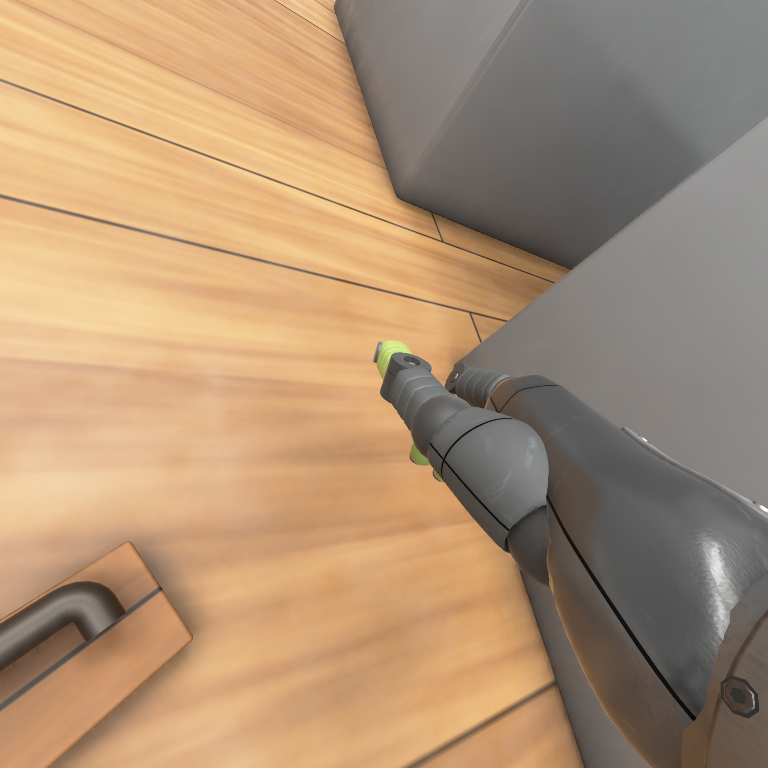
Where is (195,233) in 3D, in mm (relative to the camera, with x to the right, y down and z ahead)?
(-166, -133, 341)

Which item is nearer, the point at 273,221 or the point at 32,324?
the point at 32,324

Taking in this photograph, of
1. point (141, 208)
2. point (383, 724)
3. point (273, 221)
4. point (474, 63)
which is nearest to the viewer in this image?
point (383, 724)

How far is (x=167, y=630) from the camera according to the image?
18.8cm

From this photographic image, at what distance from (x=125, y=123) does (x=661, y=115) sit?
25.89 inches

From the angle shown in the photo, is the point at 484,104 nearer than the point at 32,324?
No

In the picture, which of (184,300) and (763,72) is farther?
(763,72)

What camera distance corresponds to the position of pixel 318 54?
670 mm

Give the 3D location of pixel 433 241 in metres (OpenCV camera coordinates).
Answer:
(0.072, -0.206, 0.559)

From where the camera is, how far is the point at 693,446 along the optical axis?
0.244m

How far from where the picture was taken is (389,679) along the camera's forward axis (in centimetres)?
24.7

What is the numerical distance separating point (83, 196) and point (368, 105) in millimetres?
523

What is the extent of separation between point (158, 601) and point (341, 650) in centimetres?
11.5

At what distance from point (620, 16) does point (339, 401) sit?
51.2 cm

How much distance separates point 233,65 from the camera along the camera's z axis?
0.509 m

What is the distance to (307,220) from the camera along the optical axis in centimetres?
43.1

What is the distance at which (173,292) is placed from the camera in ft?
0.989

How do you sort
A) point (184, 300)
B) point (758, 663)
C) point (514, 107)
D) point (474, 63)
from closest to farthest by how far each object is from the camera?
point (758, 663) < point (184, 300) < point (474, 63) < point (514, 107)

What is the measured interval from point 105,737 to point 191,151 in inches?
17.83

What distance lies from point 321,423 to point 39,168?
28.8 centimetres

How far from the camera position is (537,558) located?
0.087 meters

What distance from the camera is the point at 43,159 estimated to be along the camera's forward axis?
0.980 ft

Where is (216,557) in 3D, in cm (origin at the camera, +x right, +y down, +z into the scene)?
(-10.0, 10.4, 23.1)
